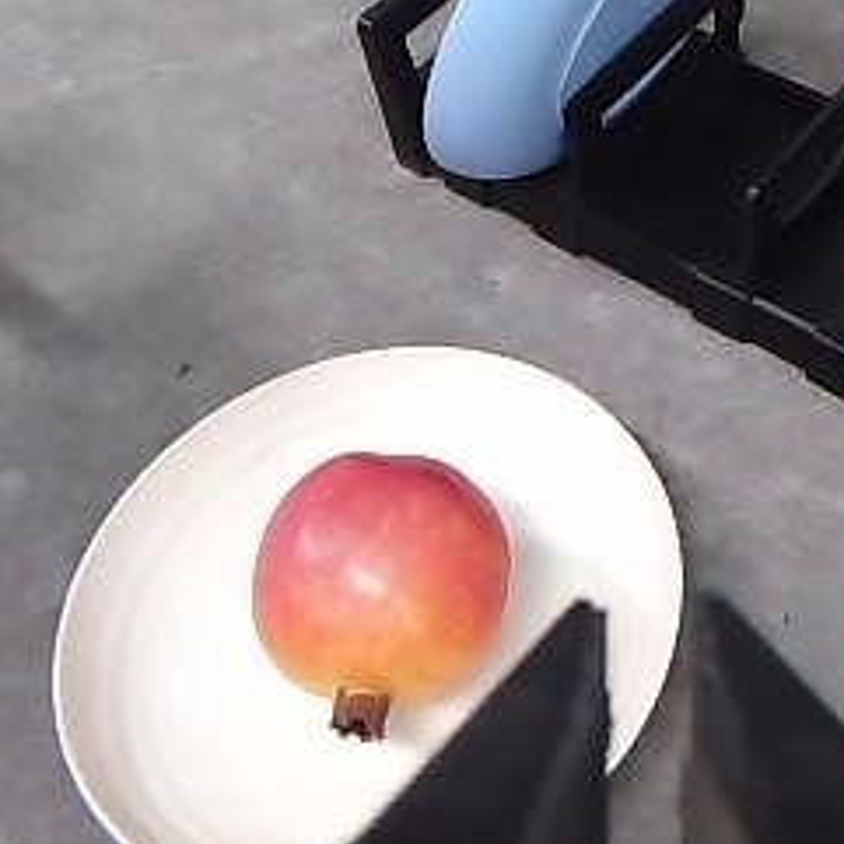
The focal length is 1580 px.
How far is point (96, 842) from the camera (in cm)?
48.8
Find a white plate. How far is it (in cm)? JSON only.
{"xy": [211, 765], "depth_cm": 49.0}
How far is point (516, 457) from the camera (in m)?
0.549
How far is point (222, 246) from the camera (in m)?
0.644
